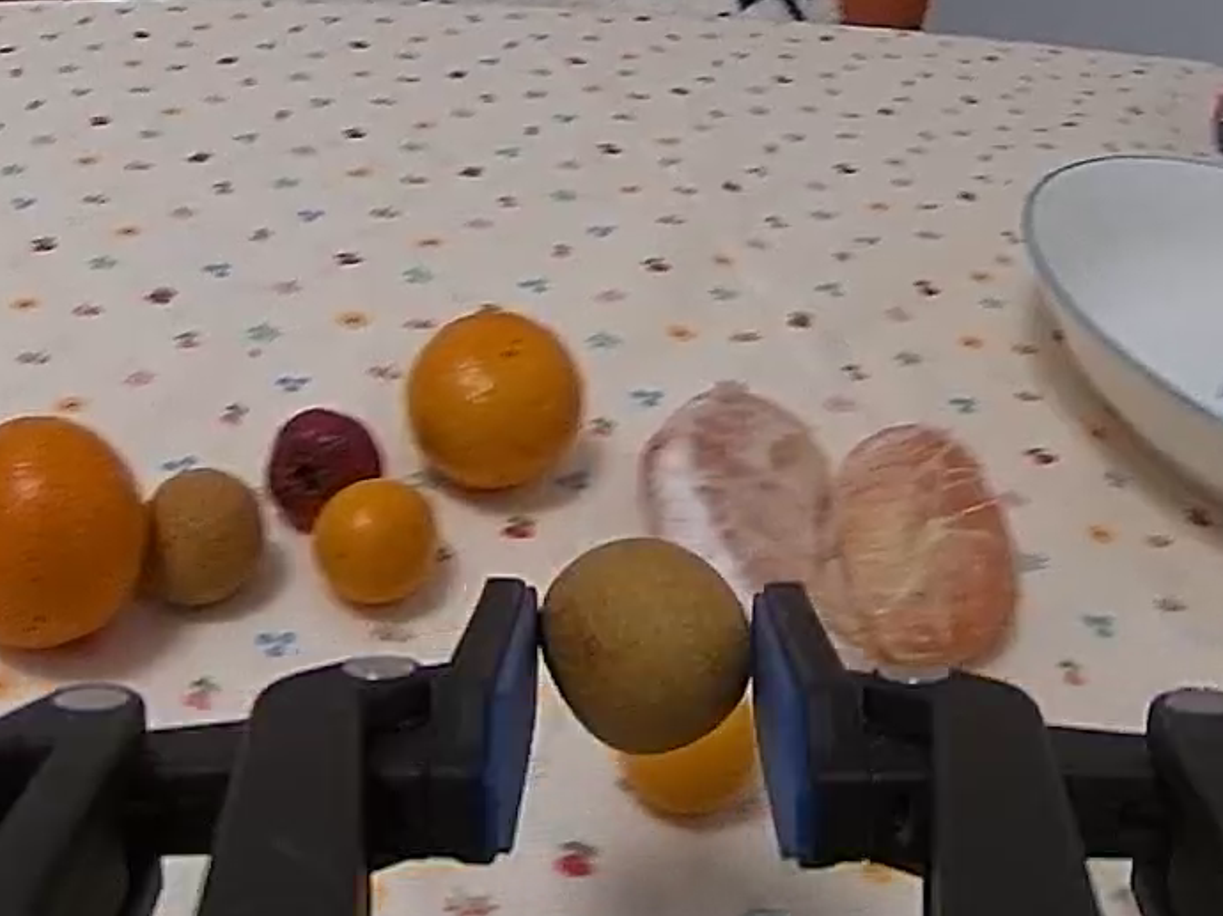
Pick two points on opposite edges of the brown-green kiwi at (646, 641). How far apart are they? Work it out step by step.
True size ≈ 2.6 cm
Endpoints: (599, 547), (696, 742)
Apparent size = √((696 − 599)² + (742 − 547)²) = 218 px
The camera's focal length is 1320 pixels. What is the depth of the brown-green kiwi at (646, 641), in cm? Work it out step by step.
Depth = focal length × true size / apparent size = 1320 × 2.6 / 218 = 15.7 cm
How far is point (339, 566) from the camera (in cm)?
24.4
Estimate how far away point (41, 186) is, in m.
0.373
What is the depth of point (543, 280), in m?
0.373
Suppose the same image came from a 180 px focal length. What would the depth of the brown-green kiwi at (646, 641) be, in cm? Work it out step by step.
Depth = focal length × true size / apparent size = 180 × 2.6 / 218 = 2.1 cm
